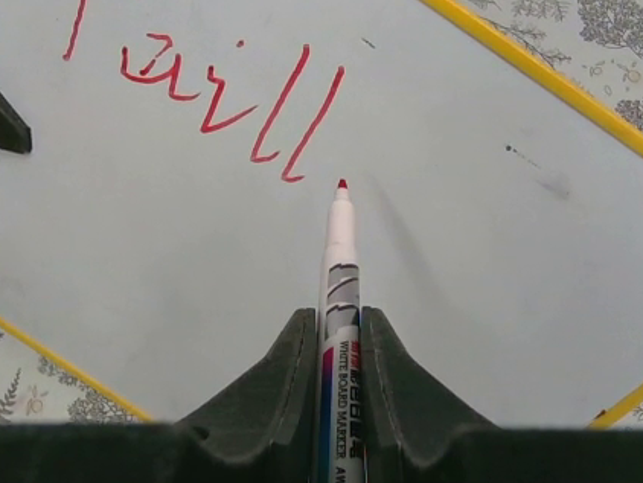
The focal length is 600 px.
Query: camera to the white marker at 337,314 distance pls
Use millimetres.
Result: Estimated at 137 mm.
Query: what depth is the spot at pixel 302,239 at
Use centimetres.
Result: The spot at pixel 302,239 sits about 25.9 cm away.
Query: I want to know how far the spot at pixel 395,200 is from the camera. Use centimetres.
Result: Roughly 24.0 cm from the viewpoint.
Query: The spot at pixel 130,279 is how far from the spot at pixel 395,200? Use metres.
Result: Somewhere around 0.140 m.
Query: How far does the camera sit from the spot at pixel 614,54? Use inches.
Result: Its depth is about 16.7 in.
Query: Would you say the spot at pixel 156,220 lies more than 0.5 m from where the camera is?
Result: no
